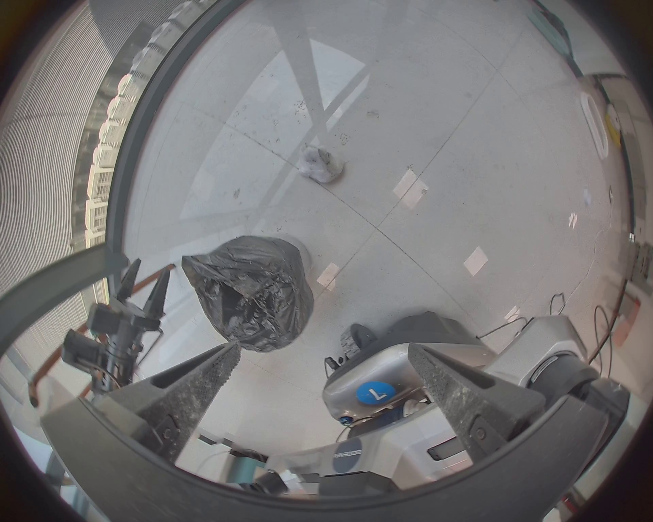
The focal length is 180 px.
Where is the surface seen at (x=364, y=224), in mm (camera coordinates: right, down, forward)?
(107, -102, 480)

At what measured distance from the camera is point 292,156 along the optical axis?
0.426 metres

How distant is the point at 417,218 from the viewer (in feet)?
1.512

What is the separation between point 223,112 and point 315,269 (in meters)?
0.563

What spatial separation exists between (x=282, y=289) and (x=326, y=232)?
268 mm

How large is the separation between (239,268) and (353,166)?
376 millimetres

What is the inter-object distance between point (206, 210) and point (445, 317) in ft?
3.012

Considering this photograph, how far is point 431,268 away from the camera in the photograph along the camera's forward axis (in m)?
0.511

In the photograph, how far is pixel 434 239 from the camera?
47.8 centimetres

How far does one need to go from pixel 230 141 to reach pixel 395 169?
18.65 inches

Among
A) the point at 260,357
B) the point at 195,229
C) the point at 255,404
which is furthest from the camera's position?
the point at 255,404

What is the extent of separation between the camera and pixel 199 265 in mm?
238

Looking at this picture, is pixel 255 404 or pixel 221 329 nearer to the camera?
pixel 221 329

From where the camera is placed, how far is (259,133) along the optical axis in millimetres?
403

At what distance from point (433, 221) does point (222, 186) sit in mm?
637

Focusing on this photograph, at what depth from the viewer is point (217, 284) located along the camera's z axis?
1.049ft

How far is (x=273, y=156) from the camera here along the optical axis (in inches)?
16.80

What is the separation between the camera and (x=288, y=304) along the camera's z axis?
277 millimetres

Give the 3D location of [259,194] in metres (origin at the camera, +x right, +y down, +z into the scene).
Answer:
(-0.192, -0.190, 0.468)

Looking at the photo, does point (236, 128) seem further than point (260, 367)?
No

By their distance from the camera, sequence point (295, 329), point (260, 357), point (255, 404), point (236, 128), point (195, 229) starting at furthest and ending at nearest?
1. point (255, 404)
2. point (260, 357)
3. point (195, 229)
4. point (236, 128)
5. point (295, 329)

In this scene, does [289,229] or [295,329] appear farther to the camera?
[289,229]

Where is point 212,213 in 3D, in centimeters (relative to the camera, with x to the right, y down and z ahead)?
(-35.8, -15.0, 48.6)
